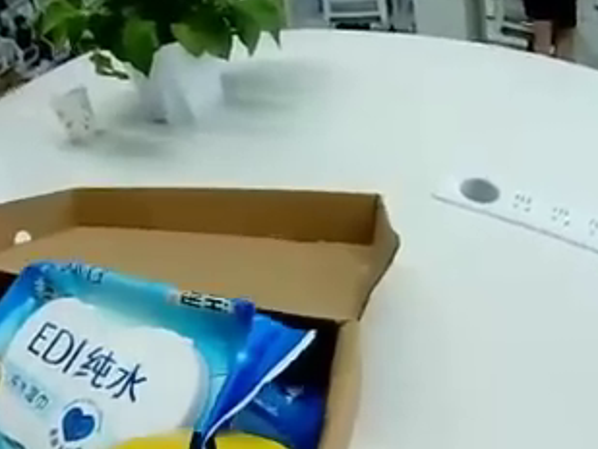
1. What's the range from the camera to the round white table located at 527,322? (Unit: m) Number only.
0.26
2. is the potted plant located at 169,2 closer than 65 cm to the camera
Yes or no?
yes
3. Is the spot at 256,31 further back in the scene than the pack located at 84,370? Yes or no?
yes
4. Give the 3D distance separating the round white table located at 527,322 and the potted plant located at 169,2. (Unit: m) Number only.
0.53
